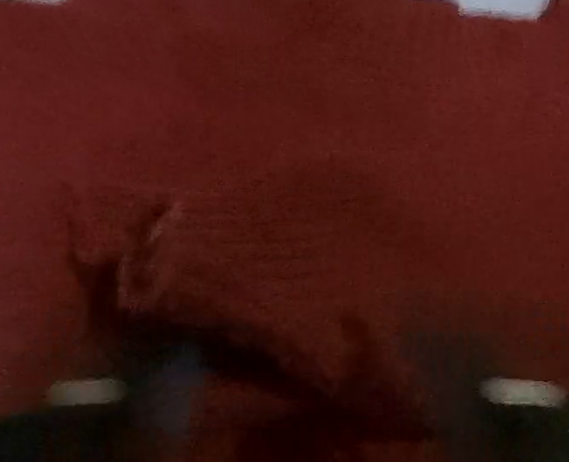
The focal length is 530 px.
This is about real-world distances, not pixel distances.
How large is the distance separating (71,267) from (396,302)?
93mm

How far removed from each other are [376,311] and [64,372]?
0.087m

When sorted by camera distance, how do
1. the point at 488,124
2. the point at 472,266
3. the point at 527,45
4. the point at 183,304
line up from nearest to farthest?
the point at 183,304 < the point at 472,266 < the point at 488,124 < the point at 527,45

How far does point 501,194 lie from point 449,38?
0.275ft

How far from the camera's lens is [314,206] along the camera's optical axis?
159mm

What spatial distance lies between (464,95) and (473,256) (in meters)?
0.073

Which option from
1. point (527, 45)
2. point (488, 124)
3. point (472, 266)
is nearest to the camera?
point (472, 266)

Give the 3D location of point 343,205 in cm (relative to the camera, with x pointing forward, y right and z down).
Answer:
(16.1, 1.8, -0.8)

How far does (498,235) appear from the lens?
0.552ft

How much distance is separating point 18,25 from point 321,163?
0.391 feet

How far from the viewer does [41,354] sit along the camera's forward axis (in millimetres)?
128

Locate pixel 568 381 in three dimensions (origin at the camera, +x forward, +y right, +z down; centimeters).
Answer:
(15.5, 9.4, 5.4)

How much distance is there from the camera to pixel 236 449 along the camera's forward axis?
133 mm

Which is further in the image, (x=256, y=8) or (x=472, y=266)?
(x=256, y=8)

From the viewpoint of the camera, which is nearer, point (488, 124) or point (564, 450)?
point (564, 450)

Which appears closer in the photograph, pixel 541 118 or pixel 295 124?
pixel 295 124

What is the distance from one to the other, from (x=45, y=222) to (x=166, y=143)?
0.151 ft

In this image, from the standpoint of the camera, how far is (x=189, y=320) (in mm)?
136

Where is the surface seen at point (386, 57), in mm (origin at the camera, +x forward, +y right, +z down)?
(201, 41, -69)

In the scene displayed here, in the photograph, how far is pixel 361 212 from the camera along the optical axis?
16.1 cm

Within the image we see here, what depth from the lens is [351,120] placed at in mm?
180

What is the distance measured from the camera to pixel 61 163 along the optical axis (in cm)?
15.3

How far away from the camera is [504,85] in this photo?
0.681ft
